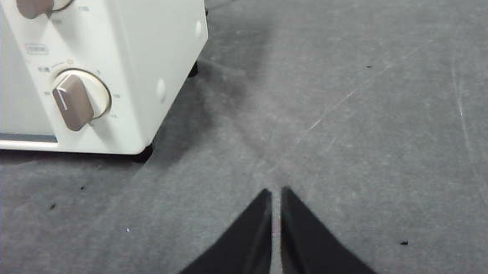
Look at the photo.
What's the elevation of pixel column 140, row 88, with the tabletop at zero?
Its height is 7.6 cm.
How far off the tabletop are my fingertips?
The drop is 11.5 cm.
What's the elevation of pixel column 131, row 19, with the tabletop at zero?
Its height is 12.0 cm.
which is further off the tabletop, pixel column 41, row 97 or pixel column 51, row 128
It's pixel column 41, row 97.
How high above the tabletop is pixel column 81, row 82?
Its height is 8.8 cm.
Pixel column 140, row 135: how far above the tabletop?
It's 4.4 cm up.
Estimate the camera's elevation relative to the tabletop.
It's 20.9 cm up.
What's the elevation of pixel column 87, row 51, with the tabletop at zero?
Its height is 10.9 cm.
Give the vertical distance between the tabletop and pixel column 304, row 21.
Its height is 0.0 cm.
